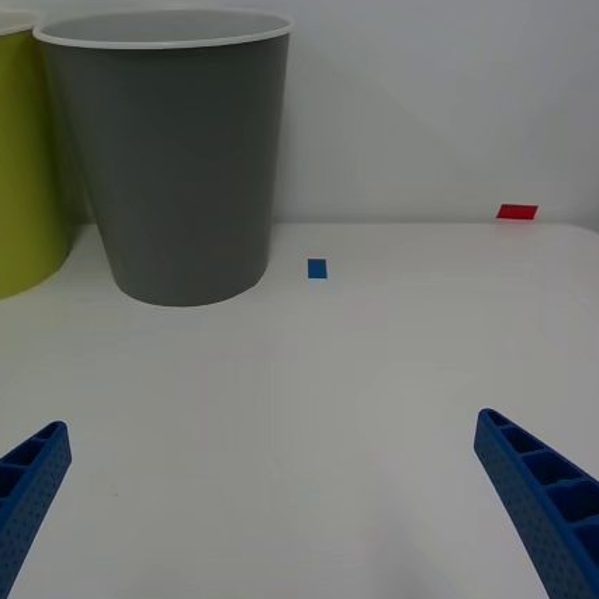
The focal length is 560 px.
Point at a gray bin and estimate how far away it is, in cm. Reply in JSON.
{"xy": [177, 158], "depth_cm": 42.6}
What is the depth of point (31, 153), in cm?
51.2
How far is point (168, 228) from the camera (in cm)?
46.4
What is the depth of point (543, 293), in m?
0.49
